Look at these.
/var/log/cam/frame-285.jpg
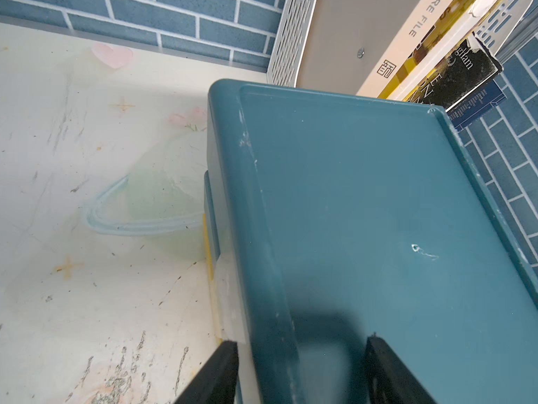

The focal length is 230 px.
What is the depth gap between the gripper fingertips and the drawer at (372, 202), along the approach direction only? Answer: 5.3cm
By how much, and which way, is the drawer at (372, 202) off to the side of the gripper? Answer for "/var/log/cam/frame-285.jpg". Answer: Right by 3.9cm
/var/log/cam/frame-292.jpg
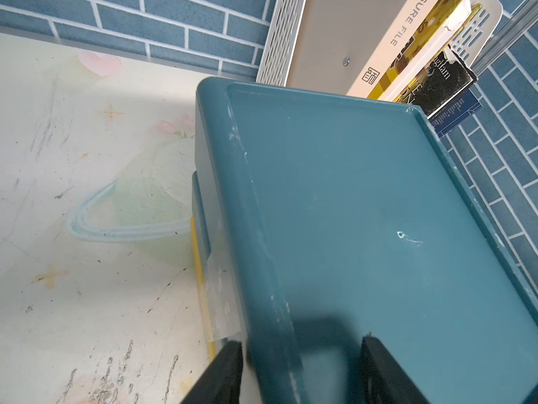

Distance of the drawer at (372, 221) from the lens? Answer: 12.6cm
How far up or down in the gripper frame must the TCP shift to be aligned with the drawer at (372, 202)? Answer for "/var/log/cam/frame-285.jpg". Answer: Up by 3.3cm
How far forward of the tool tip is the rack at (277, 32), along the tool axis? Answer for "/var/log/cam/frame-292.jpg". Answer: 39.7cm
